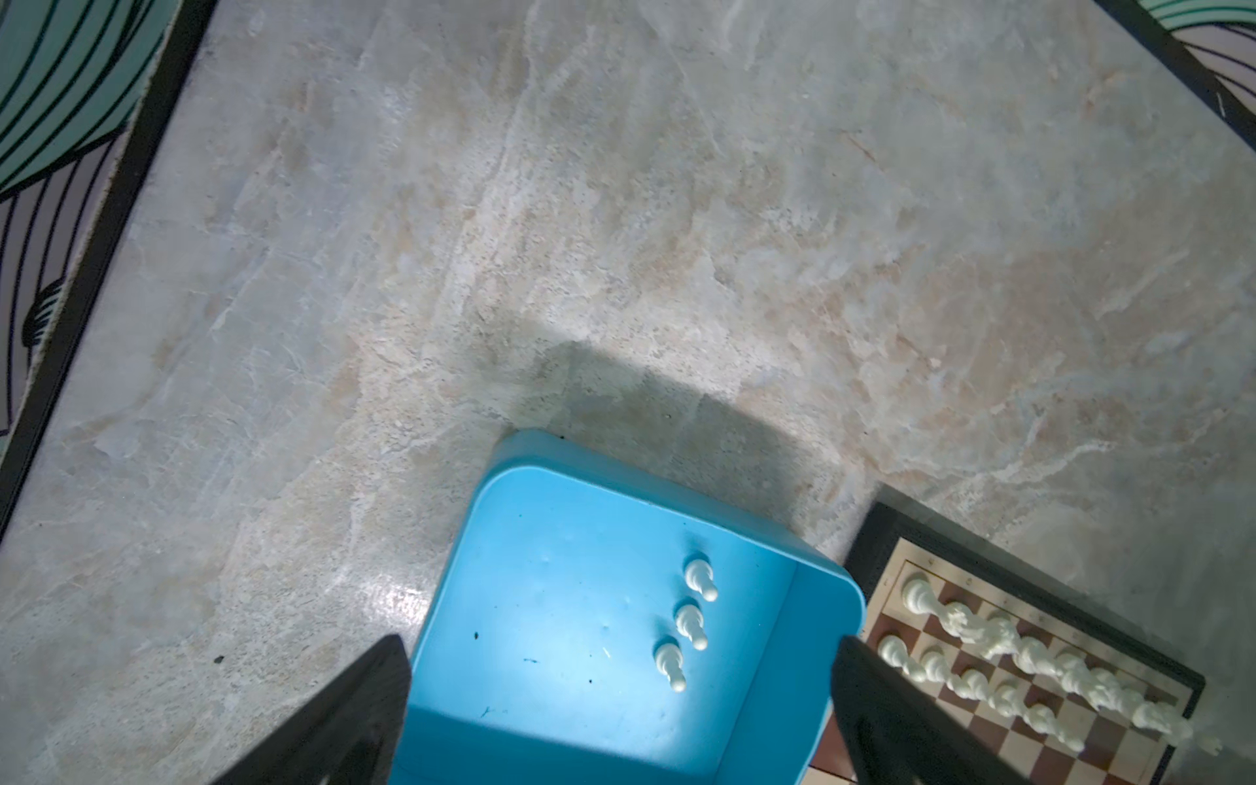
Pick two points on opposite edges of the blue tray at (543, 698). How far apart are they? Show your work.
Real size ≈ 19.5 cm
Opposite edges: (435, 595), (816, 743)
Size in the image = √((816 − 435)² + (743 − 595)²) = 409 px
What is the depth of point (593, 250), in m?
0.223
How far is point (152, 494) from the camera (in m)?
0.203
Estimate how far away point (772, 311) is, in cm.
24.2
